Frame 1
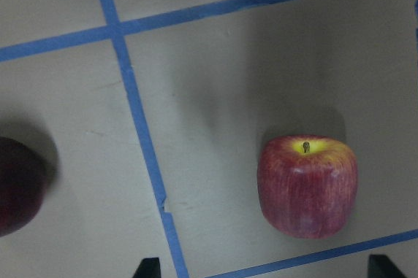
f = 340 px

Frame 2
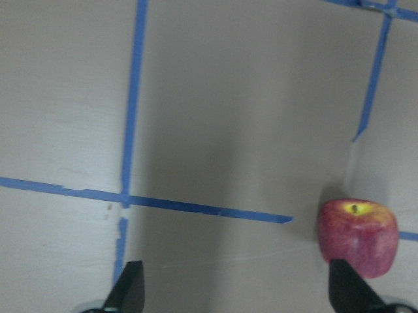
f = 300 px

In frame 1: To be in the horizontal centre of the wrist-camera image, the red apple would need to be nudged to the left.
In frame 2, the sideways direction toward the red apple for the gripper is right.
